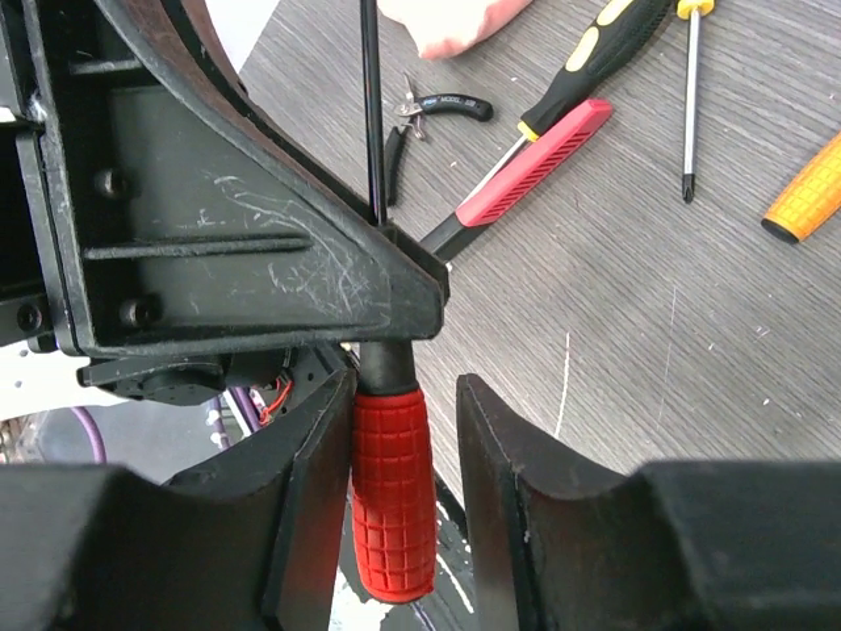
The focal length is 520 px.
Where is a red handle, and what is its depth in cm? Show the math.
Position in the image: (396, 535)
Opposite edges: (388, 397), (398, 602)
Span in pixels = √((398 − 388)² + (602 − 397)²) = 205 px
Physical span ≈ 5.3 cm
Distance = focal length × physical span ÷ span in pixels = 520 × 5.3 ÷ 205 = 13.4 cm
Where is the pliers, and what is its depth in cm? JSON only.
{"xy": [413, 108], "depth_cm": 36.9}
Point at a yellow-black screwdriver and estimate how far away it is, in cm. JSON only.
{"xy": [626, 25], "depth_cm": 26.8}
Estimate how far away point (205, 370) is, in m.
0.33
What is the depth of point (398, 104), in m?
0.38
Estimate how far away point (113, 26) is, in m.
0.10
